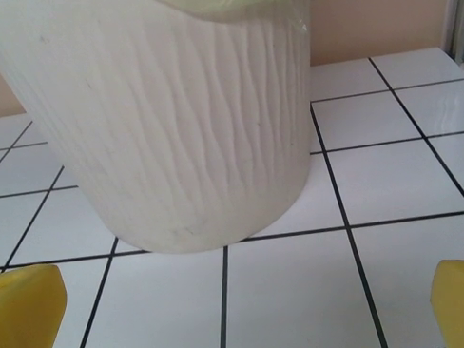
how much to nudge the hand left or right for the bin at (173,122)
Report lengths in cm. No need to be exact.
Should be 4 centimeters left.
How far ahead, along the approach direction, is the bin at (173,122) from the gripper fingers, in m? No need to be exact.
I'd say 0.14 meters.
